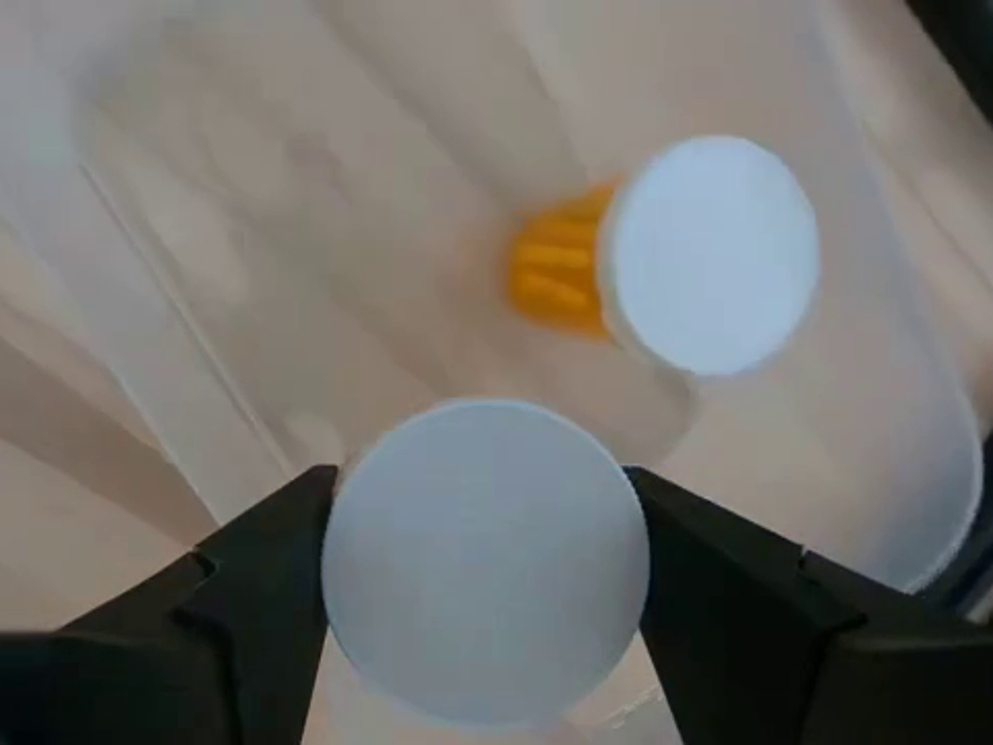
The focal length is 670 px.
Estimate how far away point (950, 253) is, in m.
0.219
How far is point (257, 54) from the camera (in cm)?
17.3
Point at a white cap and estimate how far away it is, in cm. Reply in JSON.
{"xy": [708, 270], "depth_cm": 12.8}
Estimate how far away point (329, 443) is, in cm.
19.1
